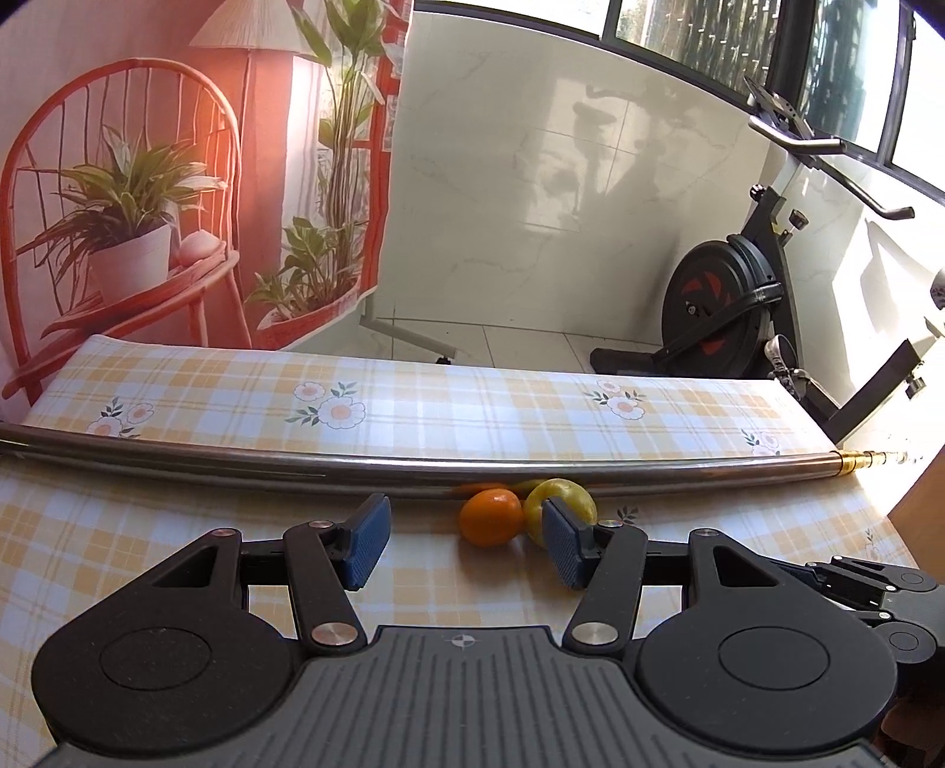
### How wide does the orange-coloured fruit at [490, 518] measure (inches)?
I'd put it at 1.6 inches.

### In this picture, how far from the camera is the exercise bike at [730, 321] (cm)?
Roughly 102.6 centimetres from the viewpoint.

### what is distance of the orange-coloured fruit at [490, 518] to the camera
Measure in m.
I'd estimate 0.257 metres.

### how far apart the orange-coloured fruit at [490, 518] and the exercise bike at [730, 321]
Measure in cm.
My estimate is 107.7 centimetres.

